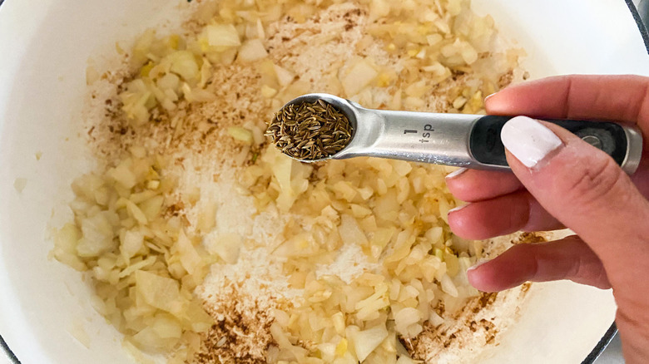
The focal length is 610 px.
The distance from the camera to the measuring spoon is 7.2 inches.
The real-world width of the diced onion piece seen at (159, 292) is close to 0.5 inches.
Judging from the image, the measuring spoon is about 4.3 inches long.
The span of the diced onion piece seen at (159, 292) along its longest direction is 0.9 inches.
